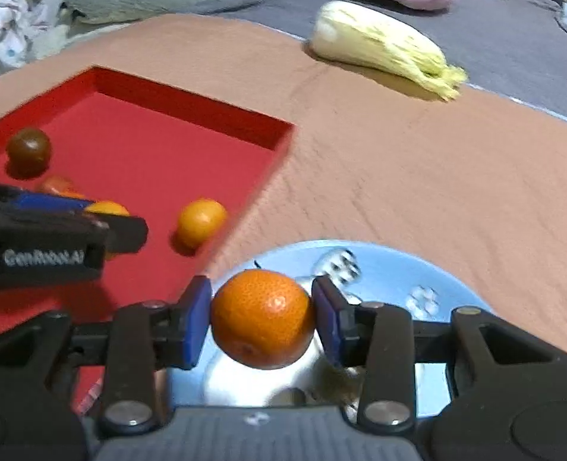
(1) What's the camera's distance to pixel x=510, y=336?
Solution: 8.1cm
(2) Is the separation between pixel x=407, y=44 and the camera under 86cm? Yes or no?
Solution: Yes
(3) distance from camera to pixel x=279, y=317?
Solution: 13.0cm
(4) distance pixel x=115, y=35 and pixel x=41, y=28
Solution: 56.2cm
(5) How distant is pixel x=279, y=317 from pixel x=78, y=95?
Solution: 39.9cm
